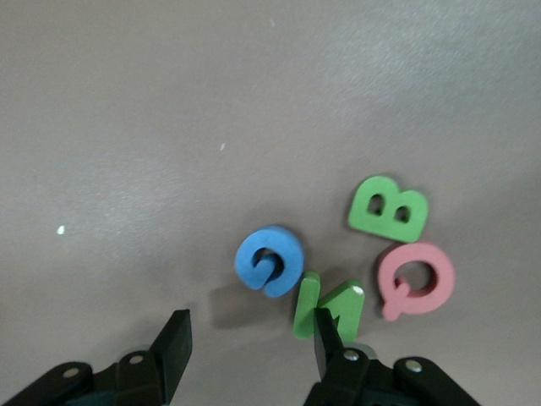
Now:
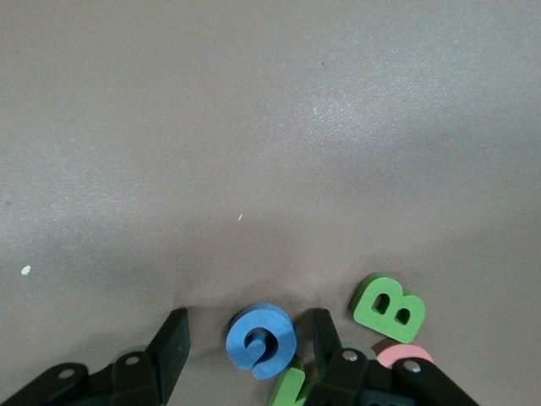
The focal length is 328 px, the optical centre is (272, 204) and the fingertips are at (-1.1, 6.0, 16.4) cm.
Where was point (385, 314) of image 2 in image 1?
[383, 215]
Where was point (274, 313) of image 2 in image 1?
[276, 233]
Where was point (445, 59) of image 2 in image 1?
out of view
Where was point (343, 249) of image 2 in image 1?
[330, 158]
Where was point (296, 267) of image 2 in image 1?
[290, 186]
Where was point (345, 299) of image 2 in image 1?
[341, 208]
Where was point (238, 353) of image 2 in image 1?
[248, 273]
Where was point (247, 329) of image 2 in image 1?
[253, 250]
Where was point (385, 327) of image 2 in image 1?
[384, 229]
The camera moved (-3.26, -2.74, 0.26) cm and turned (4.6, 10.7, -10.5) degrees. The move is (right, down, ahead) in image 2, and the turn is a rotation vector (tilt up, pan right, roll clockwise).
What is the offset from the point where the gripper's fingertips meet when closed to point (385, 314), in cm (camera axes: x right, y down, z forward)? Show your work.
Same point in image 1: (383, 215)
Lens distortion: small
With the camera's turn undone = (383, 215) rotated by (-4.6, -10.7, 10.5) degrees = (313, 254)
Parallax in x = 313 − 385 = -72 px
Pixels from centre = 313 − 272 = 41 px
Depth = (focal length × move right − pixels from centre × move ahead) ÷ parallax = (328 × (-3.26) − 41 × 0.26) ÷ (-72) = (-1069.28 − 10.66) ÷ (-72) = -1079.94 ÷ (-72) = 15.0 cm
Right of the camera = (x − centre x) × depth ÷ focal length = (385 − 272) × 15.0 ÷ 328 = 5.2 cm
Down from the camera = (y − centre y) × depth ÷ focal length = (314 − 204) × 15.0 ÷ 328 = 5.0 cm
Offset = (right, down, depth) − fingertips = (5.2, 5.0, 15.0) − (-1.1, 6.0, 16.4) = (6.3, -1.0, -1.4) cm
Between the fingers? no
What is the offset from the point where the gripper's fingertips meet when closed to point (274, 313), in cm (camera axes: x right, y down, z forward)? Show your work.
Same point in image 1: (276, 233)
Lens distortion: small
With the camera's turn undone = (276, 233) rotated by (-4.6, -10.7, 10.5) degrees = (206, 255)
Parallax in x = 206 − 274 = -68 px
Pixels from centre = 206 − 272 = -66 px
Depth = (focal length × move right − pixels from centre × move ahead) ÷ parallax = (328 × (-3.26) − (-66) × 0.26) ÷ (-68) = (-1069.28 − (-17.16)) ÷ (-68) = -1052.12 ÷ (-68) = 15.5 cm
Right of the camera = (x − centre x) × depth ÷ focal length = (274 − 272) × 15.5 ÷ 328 = 0.1 cm
Down from the camera = (y − centre y) × depth ÷ focal length = (313 − 204) × 15.5 ÷ 328 = 5.2 cm
Offset = (right, down, depth) − fingertips = (0.1, 5.2, 15.5) − (-1.1, 6.0, 16.4) = (1.2, -0.8, -0.9) cm
Between the fingers? yes
